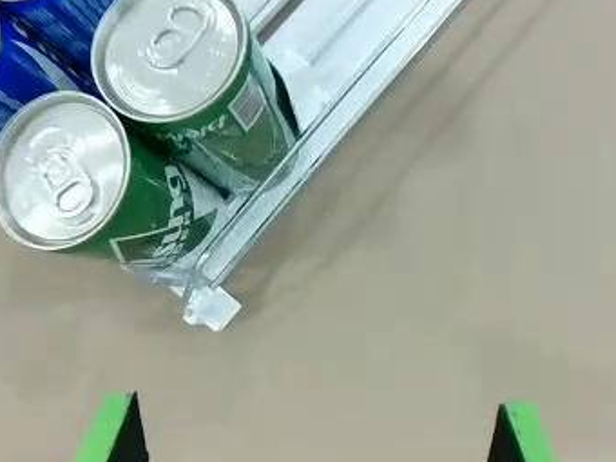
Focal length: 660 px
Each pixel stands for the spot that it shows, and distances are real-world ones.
How far is point (272,115) located from point (96,212)? Tell me briefly.
Approximately 9.3 cm.
Point (366,441) is how far from the camera? Tell me briefly.
Estimated at 31.6 cm.
Point (366,441) and point (281,356): distance? Tell me briefly.
Best guess: 6.1 cm.
Camera distance of point (281,356)? Tell me briefly.
That's 32.6 cm.
How far does the camera sit from point (207,314)? Tell me briefly.
It's about 31.8 cm away.
So how far away from us is point (578,87) in this picture? Tell me briefly.
It's about 32.1 cm away.
Nearer to camera: point (96,212), or point (37,60)? Tell me briefly.
Should be point (96,212).
